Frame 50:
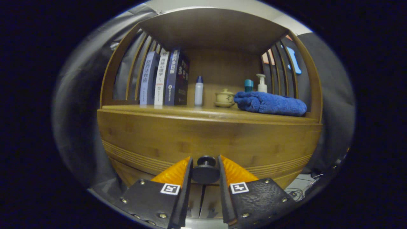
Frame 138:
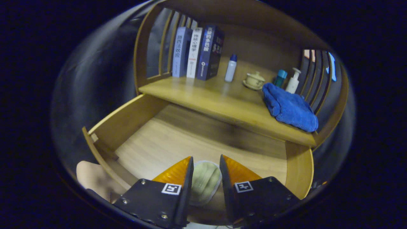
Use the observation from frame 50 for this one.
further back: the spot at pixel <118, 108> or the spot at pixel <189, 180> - The spot at pixel <118, 108>.
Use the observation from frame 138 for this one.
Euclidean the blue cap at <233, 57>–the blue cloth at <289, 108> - 29.0 centimetres.
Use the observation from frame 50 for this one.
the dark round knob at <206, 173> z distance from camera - 10.4 centimetres.
